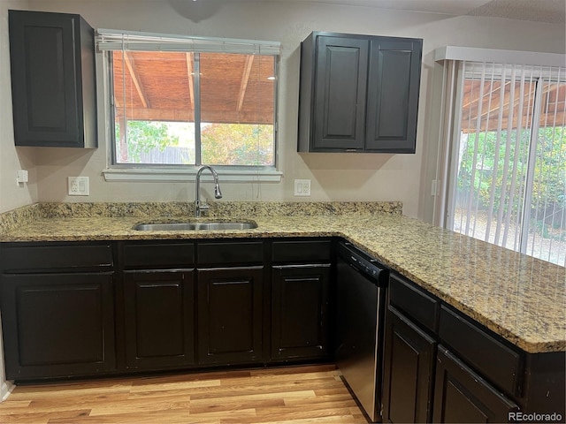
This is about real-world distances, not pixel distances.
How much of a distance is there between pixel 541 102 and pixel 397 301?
7.41 feet

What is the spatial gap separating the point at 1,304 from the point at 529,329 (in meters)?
2.47

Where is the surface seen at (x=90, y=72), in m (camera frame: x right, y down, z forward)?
(-1.22, -0.88, 2.61)

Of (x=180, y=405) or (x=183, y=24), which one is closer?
(x=180, y=405)

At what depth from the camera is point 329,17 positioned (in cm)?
290

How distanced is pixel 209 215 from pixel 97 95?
3.54 ft

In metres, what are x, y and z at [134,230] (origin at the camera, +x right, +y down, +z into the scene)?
(-0.87, 0.11, 2.43)

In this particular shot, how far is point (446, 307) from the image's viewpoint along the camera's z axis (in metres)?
1.41

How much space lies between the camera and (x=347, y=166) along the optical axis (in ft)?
10.0

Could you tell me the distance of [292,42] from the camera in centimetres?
287

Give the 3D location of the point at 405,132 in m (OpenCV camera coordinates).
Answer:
(0.82, -0.54, 2.76)

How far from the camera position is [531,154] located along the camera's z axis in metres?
3.06

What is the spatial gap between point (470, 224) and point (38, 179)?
3055mm

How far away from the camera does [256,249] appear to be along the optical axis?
243 cm

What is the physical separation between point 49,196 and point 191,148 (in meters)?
0.99

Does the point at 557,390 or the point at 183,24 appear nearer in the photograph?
the point at 557,390

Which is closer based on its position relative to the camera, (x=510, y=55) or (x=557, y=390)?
(x=557, y=390)

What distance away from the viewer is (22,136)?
2396 millimetres

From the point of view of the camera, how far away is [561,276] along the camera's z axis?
5.22 ft

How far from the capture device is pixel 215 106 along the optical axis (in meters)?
2.90

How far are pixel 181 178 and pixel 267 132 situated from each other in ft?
2.28

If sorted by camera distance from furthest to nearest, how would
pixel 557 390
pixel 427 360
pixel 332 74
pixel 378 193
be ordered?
1. pixel 378 193
2. pixel 332 74
3. pixel 427 360
4. pixel 557 390

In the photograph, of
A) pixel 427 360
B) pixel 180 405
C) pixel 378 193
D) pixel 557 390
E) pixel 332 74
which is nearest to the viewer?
pixel 557 390
